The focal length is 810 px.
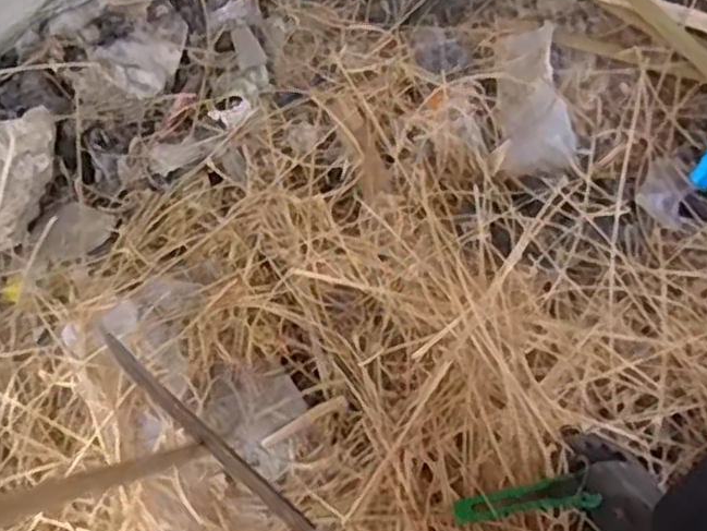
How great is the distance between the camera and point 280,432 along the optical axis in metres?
0.801

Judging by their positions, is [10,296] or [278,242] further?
[10,296]

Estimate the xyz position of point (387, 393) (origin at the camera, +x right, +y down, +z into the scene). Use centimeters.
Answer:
(3.4, 13.1, 84.3)

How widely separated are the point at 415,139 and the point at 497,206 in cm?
16.4

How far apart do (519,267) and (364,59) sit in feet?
1.306

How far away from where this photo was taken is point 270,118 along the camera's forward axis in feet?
3.599

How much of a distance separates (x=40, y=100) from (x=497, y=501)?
2.683 ft

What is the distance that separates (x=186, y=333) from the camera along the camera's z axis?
0.860 metres

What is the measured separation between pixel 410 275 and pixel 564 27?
551mm

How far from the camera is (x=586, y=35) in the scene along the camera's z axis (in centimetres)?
118.2

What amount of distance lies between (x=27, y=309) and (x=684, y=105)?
891mm

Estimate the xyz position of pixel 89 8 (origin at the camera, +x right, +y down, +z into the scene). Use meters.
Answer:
(-0.398, -0.388, 1.197)

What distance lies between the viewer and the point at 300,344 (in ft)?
2.836

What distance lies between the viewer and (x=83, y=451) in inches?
32.36

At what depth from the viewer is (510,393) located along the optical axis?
32.87 inches

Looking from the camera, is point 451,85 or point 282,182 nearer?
point 282,182

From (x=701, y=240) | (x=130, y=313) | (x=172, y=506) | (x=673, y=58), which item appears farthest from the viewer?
(x=673, y=58)

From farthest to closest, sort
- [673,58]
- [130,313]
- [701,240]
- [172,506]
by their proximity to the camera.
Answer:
1. [673,58]
2. [701,240]
3. [130,313]
4. [172,506]

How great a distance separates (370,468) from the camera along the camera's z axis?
79.8cm

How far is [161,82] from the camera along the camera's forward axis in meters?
1.162

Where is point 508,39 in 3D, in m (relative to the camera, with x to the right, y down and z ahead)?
(0.220, -0.322, 1.152)

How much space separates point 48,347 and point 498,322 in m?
0.491

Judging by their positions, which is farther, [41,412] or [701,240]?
[701,240]
